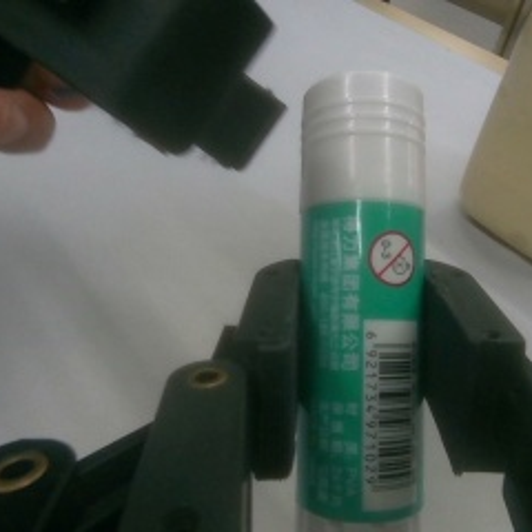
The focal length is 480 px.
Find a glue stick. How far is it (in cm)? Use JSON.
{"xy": [364, 120], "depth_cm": 7.6}
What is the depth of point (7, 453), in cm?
5.6
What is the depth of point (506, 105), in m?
0.224
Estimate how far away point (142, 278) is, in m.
0.216
